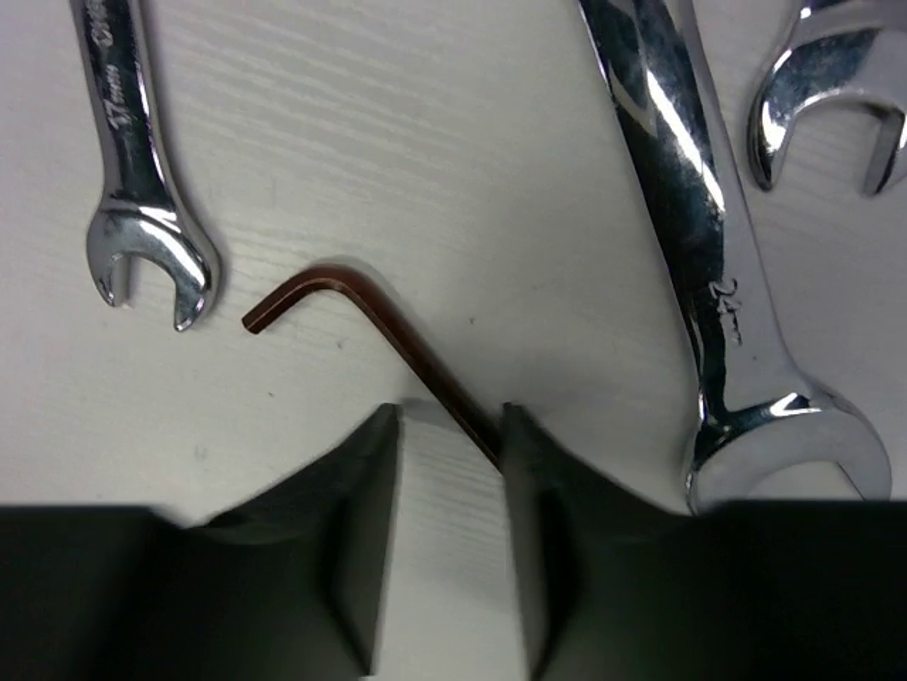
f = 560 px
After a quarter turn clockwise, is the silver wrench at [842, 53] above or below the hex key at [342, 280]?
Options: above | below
below
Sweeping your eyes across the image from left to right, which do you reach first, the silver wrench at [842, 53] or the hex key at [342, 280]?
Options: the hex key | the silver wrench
the hex key
